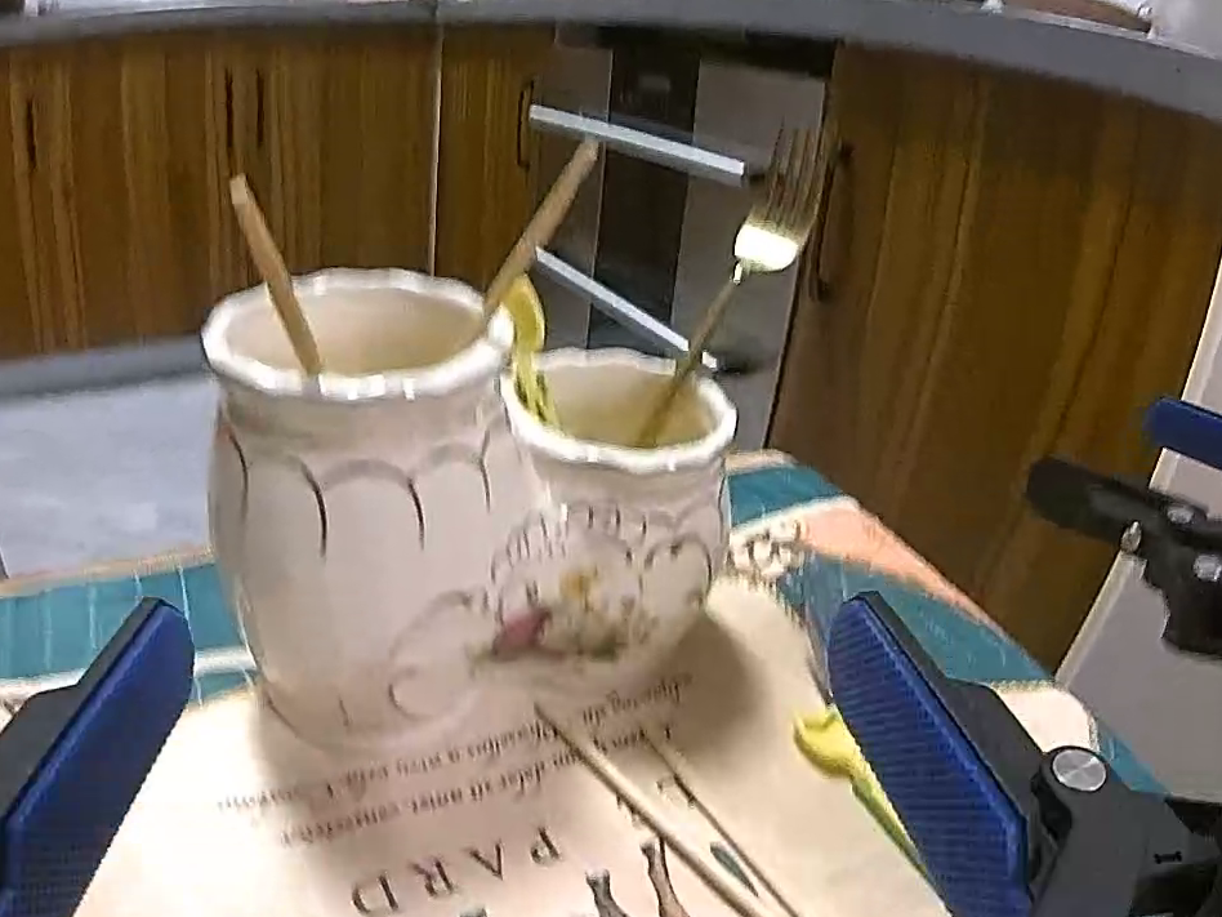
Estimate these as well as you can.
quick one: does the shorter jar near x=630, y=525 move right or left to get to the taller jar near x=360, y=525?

left

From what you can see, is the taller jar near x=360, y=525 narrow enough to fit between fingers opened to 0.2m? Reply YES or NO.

YES

